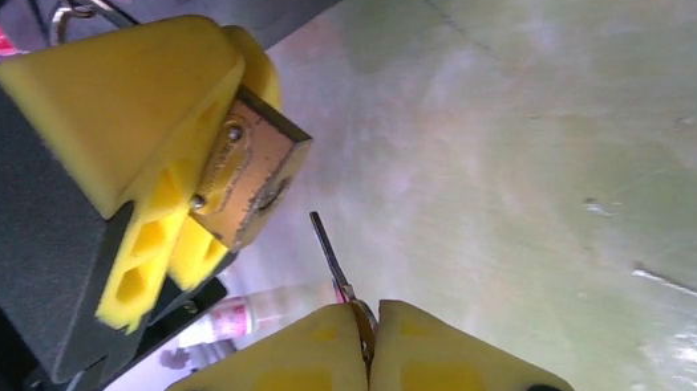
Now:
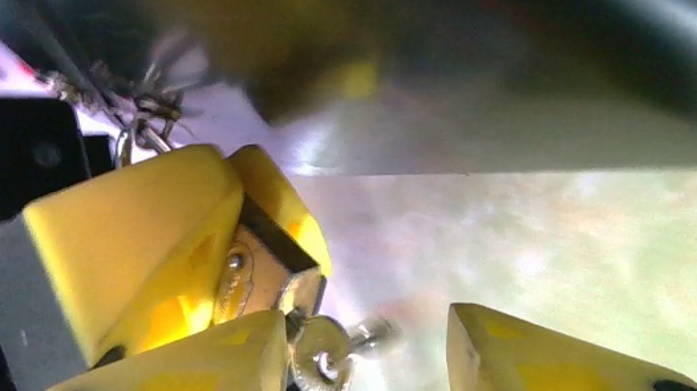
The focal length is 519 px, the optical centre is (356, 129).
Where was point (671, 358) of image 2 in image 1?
[510, 249]
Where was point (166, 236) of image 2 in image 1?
moved
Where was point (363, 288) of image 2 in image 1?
[263, 246]
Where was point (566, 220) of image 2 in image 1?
[425, 130]
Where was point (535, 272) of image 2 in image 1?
[402, 191]
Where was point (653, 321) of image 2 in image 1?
[496, 215]
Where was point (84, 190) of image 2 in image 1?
moved
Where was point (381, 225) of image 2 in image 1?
hidden
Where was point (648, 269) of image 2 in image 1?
[491, 163]
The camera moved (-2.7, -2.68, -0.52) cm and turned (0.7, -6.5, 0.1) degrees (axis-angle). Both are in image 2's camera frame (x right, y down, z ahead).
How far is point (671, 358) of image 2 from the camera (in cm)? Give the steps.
Same point in image 1: (510, 249)
Lens distortion: small
Corrected for the turn = (510, 249) rotated by (-0.7, 6.5, -0.1) degrees = (577, 261)
Parallax in y = 261 − 358 = -97 px
Pixels from centre = 261 − 129 = 132 px
Depth = (focal length × move down − pixels from centre × move ahead) ÷ parallax = (519 × (-2.68) − 132 × (-0.52)) ÷ (-97) = (-1390.92 − (-68.64)) ÷ (-97) = -1322.28 ÷ (-97) = 13.6 cm
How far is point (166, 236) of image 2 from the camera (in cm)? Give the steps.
Same point in image 1: it moved, so can't triangulate
Depth by eye ≈ 9.1 cm
